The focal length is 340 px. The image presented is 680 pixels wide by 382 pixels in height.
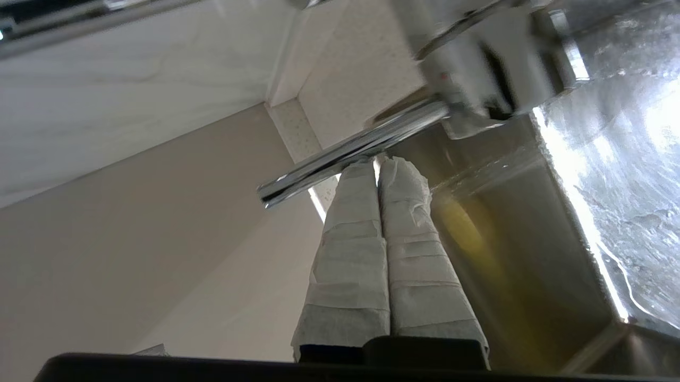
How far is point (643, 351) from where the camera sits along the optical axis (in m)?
0.41

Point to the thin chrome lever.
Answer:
(350,154)

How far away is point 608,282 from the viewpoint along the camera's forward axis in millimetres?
440

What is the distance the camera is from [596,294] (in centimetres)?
44.7

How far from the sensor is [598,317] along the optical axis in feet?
1.46

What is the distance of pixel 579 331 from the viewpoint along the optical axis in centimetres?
44.1
